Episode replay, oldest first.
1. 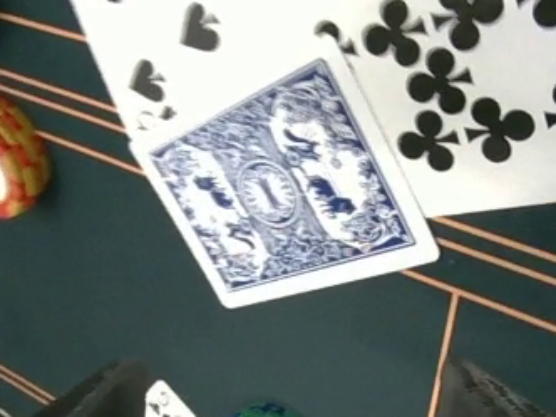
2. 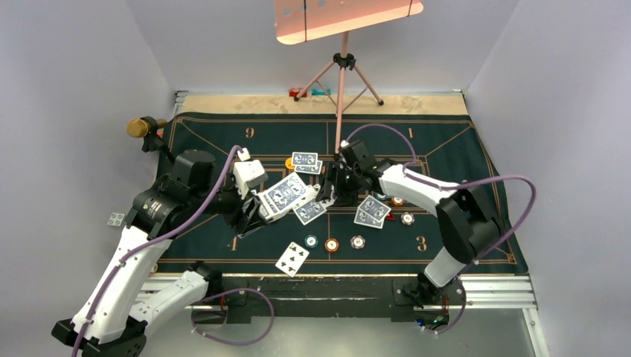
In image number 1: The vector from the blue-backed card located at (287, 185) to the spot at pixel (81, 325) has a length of 14.5 centimeters.
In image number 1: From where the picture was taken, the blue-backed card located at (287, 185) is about 20.5 centimeters away.
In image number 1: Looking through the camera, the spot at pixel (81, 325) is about 30.8 centimeters away.
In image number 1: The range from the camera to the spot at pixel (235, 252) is 23.0 centimeters.
